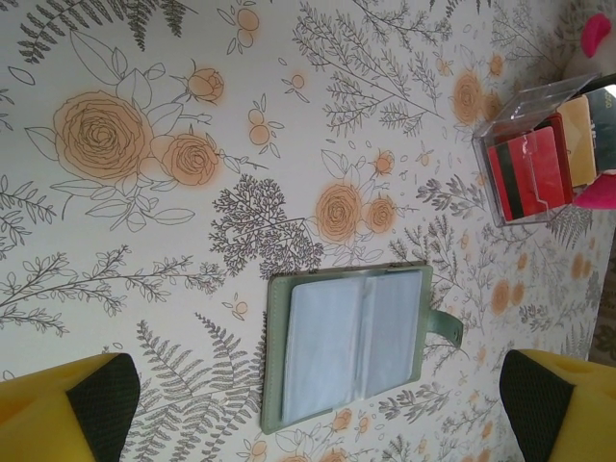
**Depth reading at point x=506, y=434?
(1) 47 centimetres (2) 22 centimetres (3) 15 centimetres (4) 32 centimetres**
(1)

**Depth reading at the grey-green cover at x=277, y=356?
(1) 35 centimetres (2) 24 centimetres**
(2)

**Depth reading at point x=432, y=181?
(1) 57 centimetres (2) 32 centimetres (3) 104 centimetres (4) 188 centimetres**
(2)

